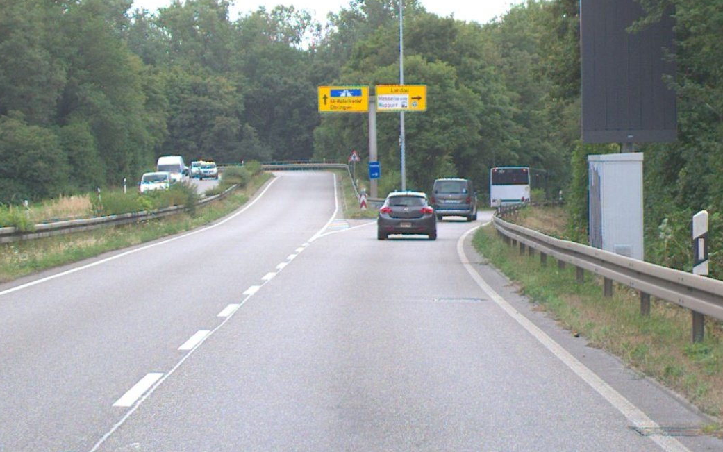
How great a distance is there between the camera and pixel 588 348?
73.1ft

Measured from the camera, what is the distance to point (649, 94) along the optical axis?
42309 millimetres

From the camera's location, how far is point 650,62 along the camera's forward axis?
139 feet

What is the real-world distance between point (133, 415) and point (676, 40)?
27.9m

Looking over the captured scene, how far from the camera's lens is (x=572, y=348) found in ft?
73.2

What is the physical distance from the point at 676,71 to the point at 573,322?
1671 centimetres

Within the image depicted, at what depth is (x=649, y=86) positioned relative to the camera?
42304 mm

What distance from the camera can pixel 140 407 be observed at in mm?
16322

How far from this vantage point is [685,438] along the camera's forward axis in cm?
1440

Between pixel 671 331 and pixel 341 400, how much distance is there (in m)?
6.08

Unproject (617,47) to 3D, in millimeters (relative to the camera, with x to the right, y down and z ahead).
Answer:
(4546, -3155, 42336)

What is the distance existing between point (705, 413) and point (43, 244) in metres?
33.9

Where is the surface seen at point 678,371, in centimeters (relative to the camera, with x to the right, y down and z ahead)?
(248, 113, 1863)

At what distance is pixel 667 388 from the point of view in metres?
17.9

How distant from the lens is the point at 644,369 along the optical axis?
19.3 metres

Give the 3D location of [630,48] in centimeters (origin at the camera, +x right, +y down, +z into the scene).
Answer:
(479, -314, 4237)
